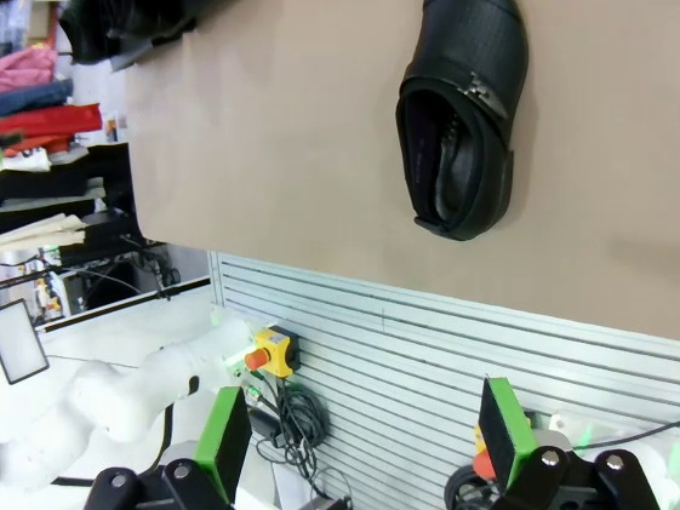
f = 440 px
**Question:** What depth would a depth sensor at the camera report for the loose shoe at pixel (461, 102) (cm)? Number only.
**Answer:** 30.3

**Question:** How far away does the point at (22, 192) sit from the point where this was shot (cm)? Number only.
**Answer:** 156.2

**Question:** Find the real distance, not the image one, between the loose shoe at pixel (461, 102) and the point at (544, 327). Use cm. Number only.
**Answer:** 34.0

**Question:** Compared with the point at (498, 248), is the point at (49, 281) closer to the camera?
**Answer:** No

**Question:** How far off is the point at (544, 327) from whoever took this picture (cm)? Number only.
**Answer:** 51.2

